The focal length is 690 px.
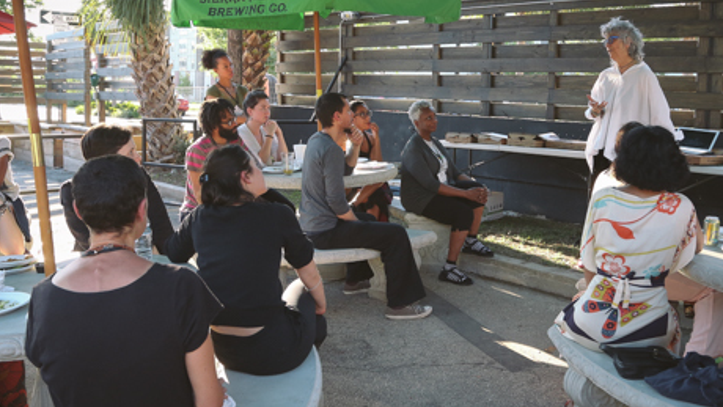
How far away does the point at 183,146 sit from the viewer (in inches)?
507

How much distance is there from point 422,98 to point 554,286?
14.7 feet

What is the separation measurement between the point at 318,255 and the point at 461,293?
1403 mm

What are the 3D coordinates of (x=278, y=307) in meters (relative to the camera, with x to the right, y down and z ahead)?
(-0.35, 0.44, 2.96)

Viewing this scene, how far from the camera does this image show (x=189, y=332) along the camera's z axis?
76.5 inches

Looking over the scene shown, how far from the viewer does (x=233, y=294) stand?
2.88 m

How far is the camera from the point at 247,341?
285 cm

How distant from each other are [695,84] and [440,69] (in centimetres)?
333

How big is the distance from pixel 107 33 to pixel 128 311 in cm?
1218

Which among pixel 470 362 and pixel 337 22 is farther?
pixel 337 22

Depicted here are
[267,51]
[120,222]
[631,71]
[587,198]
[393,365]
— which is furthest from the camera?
[267,51]

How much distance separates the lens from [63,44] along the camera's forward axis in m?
15.9

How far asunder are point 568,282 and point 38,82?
15.8m

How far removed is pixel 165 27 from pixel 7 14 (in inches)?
203

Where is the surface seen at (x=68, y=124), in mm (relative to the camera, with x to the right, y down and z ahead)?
(-6674, -1801, 16241)

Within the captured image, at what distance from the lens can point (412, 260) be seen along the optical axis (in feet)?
15.9

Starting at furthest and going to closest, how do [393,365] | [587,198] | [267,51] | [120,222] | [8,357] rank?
[267,51], [587,198], [393,365], [8,357], [120,222]

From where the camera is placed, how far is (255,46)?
502 inches

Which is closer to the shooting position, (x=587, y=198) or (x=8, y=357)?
(x=8, y=357)

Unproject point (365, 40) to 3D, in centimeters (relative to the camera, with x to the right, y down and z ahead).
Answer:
(6, -242, 1020)

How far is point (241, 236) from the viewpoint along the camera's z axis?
113 inches

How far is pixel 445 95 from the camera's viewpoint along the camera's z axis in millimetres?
9125

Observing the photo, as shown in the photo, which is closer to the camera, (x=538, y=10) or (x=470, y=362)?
(x=470, y=362)
